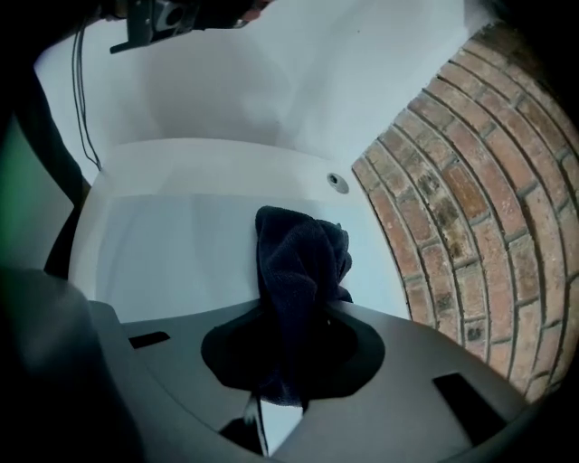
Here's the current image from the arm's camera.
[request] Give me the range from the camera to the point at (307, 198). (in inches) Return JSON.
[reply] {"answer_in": 10.0}
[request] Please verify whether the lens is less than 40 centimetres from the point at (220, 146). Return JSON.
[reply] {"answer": true}
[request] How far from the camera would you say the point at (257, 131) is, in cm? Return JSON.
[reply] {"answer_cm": 25.3}
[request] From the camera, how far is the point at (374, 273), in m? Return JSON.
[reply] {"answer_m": 0.241}
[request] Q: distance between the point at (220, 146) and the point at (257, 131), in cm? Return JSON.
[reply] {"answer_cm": 8.5}
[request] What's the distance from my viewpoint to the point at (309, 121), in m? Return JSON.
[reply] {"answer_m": 0.254}
